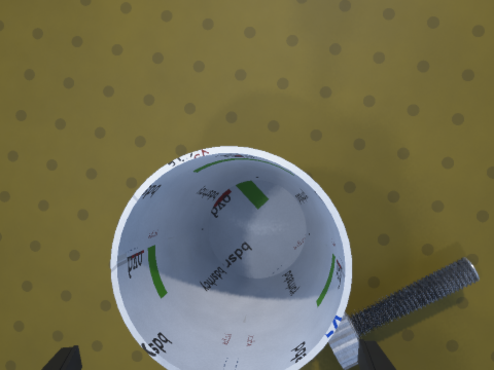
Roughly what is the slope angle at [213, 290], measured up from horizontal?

83 deg

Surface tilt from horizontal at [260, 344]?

89 deg

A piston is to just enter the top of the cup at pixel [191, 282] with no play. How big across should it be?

8.2 cm

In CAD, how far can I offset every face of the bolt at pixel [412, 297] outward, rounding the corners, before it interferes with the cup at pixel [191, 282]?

2.1 cm

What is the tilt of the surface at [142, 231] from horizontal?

89 deg

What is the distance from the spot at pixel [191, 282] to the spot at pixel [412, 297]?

12.5 cm

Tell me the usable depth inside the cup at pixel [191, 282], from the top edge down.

12.1 cm

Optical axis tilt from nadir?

6 deg

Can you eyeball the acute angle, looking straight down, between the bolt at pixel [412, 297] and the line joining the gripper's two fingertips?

27 deg

